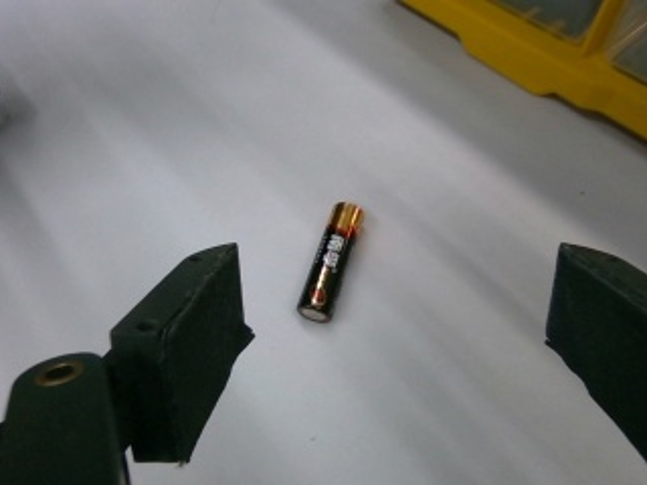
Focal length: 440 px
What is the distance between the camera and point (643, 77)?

Looking through the camera, point (643, 77) is about 7.2 inches away.

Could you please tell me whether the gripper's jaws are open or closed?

Open

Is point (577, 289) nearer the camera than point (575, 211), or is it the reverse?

Measured from the camera, the closer of point (577, 289) and point (575, 211) is point (577, 289).

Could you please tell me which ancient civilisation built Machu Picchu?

The Inca

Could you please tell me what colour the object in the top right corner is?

Yellow, with greyish panels

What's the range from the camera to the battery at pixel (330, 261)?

The range from the camera to the battery at pixel (330, 261) is 6.7 inches.

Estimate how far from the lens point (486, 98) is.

The scene depth at point (486, 98) is 8.8 inches.

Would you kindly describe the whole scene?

A small cylindrical battery lies on a plain, pale surface between two dark gripper fingers. Part of another object with a frame and panels is visible in the top right corner. The surface is otherwise mostly empty, with soft shadows across it.

